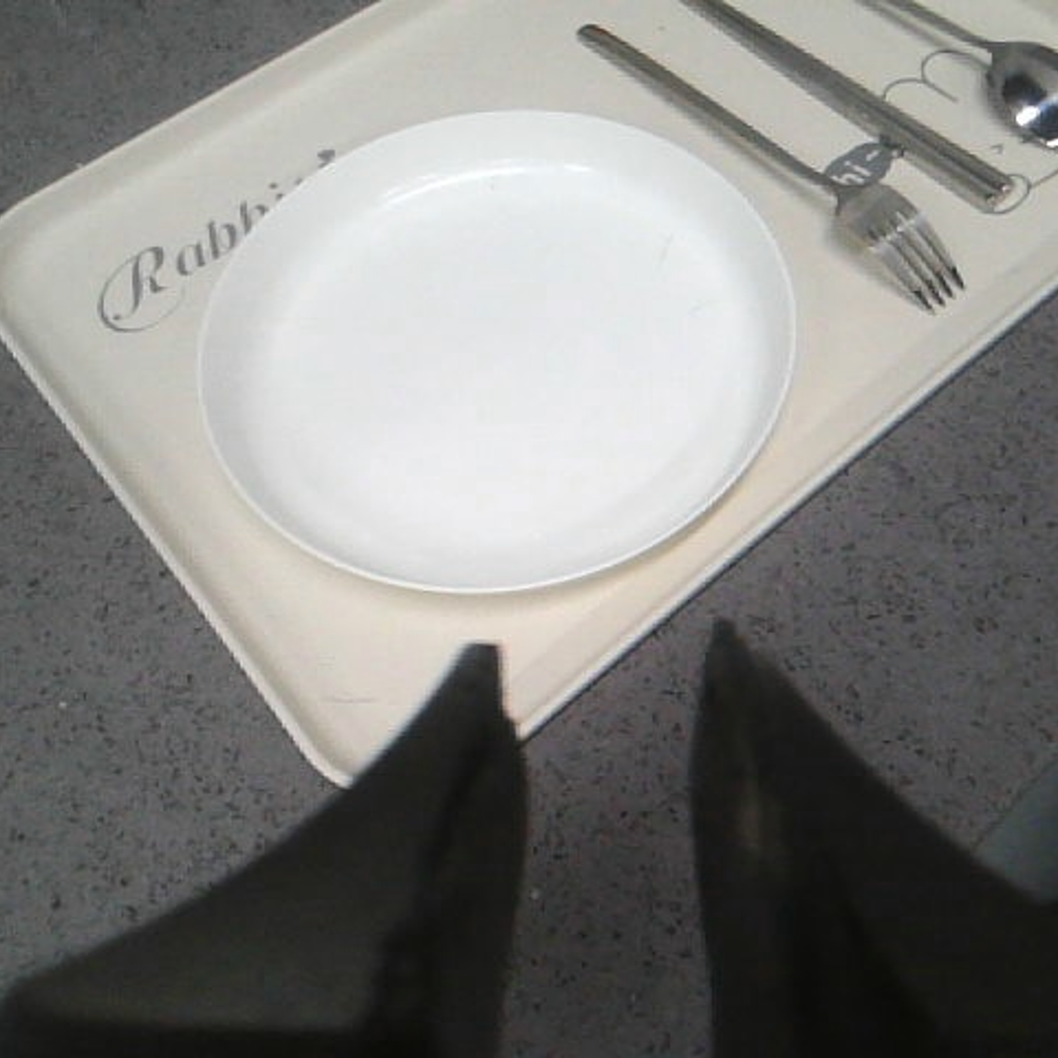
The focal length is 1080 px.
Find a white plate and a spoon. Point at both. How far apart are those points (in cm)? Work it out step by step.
White plate: at (497, 351), depth ≈ 35.1 cm
Spoon: at (1045, 98), depth ≈ 38.8 cm
Gap in the image plane ≈ 21.3 cm
Depth gap = 38.8 − 35.1 = 3.7 cm
Distance = √(gap in the image plane² + depth gap²) = √(21.3² + 3.7²) = 21.6 cm
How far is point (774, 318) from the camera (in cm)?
33.8
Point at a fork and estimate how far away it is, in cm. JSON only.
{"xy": [873, 214], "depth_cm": 35.3}
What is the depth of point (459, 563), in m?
0.31
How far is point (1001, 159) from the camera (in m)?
0.38
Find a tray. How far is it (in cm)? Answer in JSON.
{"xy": [135, 236], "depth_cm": 38.6}
